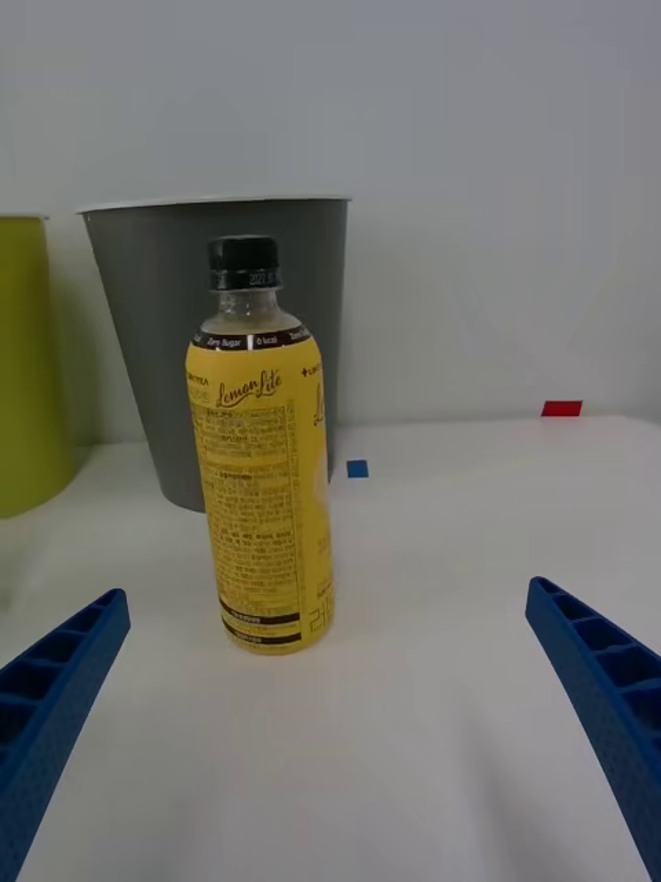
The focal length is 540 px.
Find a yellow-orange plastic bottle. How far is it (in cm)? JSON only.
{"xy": [263, 476], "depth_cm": 24.1}
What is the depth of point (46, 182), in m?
0.47
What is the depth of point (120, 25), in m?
0.43
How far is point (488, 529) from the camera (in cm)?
39.0
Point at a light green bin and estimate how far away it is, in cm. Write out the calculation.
Location: (28, 374)
Edge pixels: (40, 217), (40, 505)
Size in the image = 505 - 217 = 288 px
True size ~ 23.0 cm
Distance = focal length * true size / size in the image = 540 * 23.0 / 288 = 43.1 cm
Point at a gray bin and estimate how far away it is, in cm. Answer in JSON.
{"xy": [165, 360], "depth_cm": 37.6}
